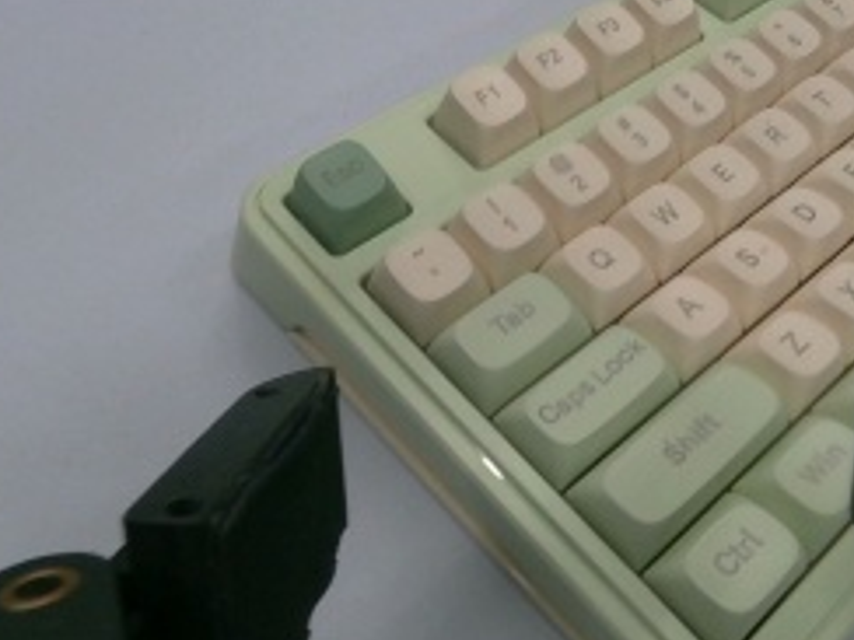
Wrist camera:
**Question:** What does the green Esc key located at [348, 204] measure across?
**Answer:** ~20 mm

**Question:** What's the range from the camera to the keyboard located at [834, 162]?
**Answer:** ~170 mm

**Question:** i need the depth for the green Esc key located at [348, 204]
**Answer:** ~148 mm

